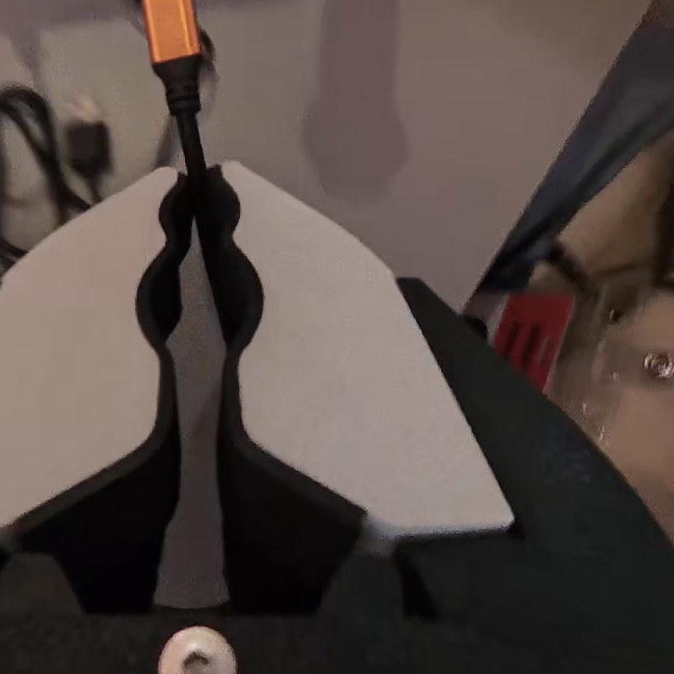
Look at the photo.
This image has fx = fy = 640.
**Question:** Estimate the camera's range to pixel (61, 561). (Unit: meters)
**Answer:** 0.07

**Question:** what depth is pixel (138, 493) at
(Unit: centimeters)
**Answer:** 7

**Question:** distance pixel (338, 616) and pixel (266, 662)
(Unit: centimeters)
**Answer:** 1

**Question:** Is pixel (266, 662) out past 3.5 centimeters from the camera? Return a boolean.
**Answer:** True

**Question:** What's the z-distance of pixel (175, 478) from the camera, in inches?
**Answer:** 3

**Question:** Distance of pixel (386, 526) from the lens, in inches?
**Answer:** 3

